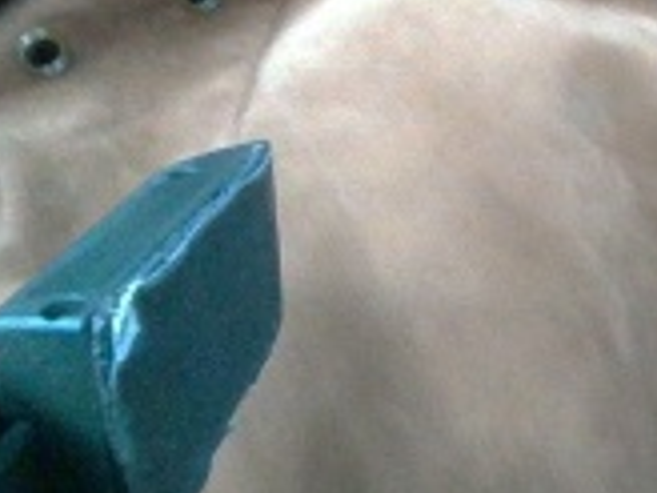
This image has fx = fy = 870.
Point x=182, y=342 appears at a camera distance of 8cm.
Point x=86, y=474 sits 8cm from the camera.
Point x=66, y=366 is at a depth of 7cm.
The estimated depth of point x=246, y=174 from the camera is 9cm.
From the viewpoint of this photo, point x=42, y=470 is 8cm away.
